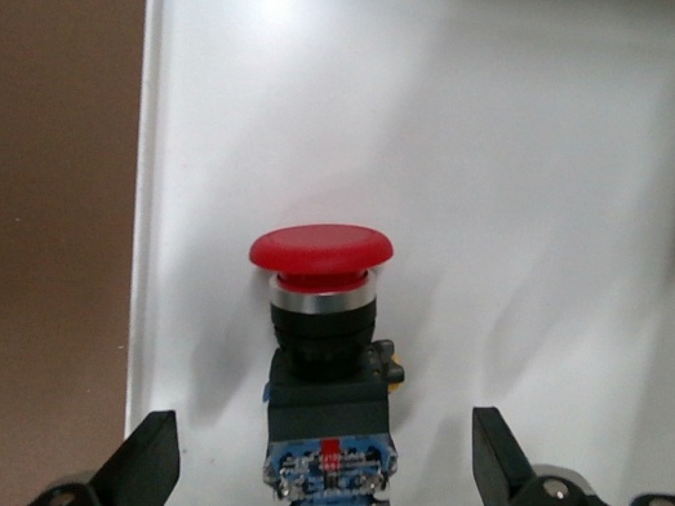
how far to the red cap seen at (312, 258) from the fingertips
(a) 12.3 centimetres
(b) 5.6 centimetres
b

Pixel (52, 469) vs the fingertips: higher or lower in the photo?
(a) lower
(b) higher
a

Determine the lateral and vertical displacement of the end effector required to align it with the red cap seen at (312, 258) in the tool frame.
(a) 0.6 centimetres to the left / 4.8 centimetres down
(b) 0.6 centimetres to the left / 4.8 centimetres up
b

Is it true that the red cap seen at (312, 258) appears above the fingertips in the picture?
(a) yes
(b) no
a

